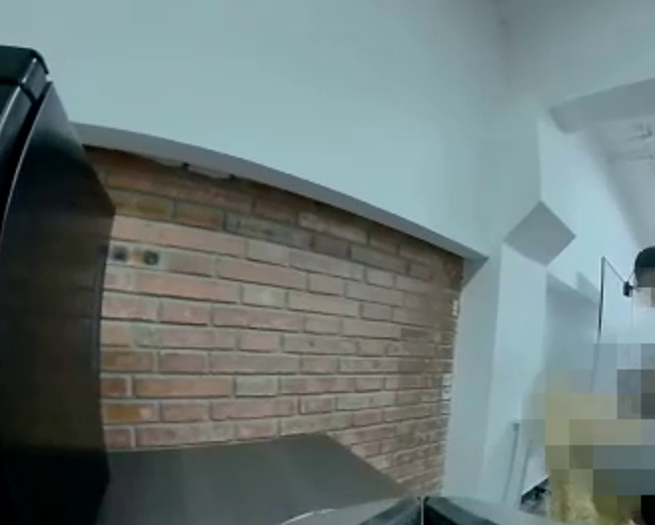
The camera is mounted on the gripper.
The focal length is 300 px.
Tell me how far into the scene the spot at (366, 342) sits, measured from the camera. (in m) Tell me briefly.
In camera coordinates, the spot at (366, 342) has a depth of 0.949 meters.
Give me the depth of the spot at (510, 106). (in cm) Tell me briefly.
The estimated depth of the spot at (510, 106) from the camera is 115.9 centimeters.
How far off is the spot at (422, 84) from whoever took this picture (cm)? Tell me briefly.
The spot at (422, 84) sits 103.0 centimeters from the camera.
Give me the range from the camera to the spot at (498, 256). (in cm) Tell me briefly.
The spot at (498, 256) sits 106.4 centimeters from the camera.
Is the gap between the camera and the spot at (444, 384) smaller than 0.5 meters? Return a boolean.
false
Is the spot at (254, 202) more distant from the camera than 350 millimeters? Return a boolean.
true
